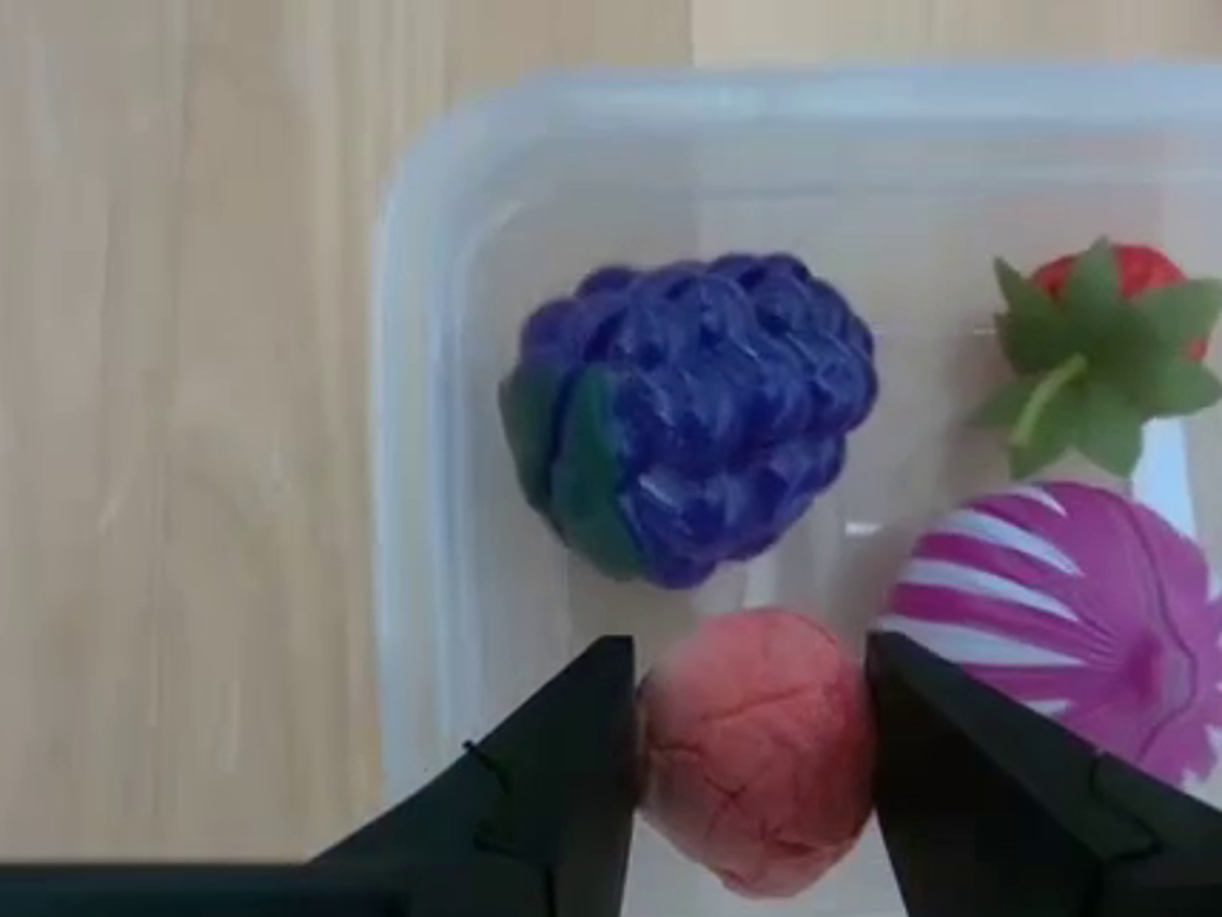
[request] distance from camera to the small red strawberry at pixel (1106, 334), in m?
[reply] ~0.146 meters
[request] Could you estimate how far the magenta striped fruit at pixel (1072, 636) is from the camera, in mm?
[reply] ~129 millimeters
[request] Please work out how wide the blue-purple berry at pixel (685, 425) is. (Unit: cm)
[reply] ~5.5 centimeters
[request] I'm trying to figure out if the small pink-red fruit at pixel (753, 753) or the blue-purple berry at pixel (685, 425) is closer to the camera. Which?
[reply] the small pink-red fruit
